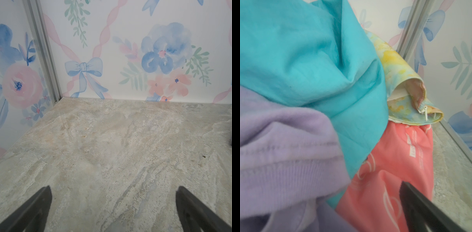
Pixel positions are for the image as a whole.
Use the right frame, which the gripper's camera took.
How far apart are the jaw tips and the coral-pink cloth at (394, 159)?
0.075 m
